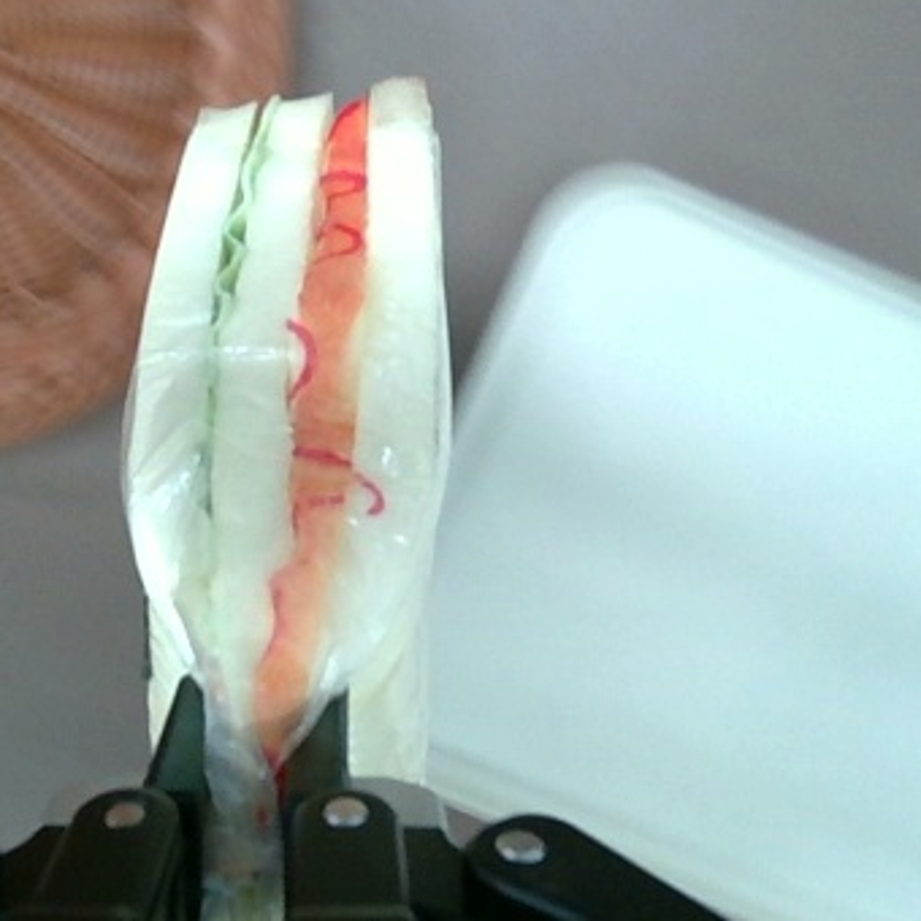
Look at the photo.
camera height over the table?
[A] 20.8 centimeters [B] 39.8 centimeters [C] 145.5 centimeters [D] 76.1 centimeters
[B] 39.8 centimeters
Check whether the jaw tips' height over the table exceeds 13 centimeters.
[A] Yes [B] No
[A] Yes
